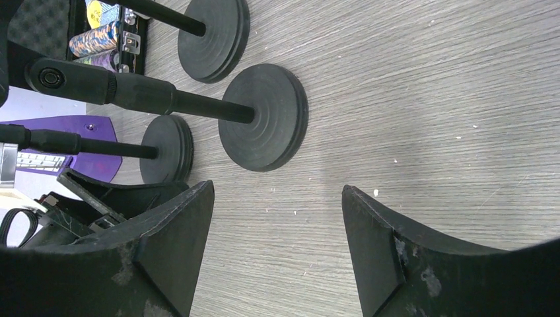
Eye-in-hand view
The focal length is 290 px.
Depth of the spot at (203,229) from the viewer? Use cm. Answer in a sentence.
The range from the camera to the spot at (203,229) is 13 centimeters.

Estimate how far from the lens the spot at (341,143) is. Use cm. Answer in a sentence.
From the lens, the spot at (341,143) is about 24 centimeters away.

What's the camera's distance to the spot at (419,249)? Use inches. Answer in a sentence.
In camera coordinates, the spot at (419,249) has a depth of 3 inches.

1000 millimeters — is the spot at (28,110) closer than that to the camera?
Yes

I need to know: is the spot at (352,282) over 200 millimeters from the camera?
Yes

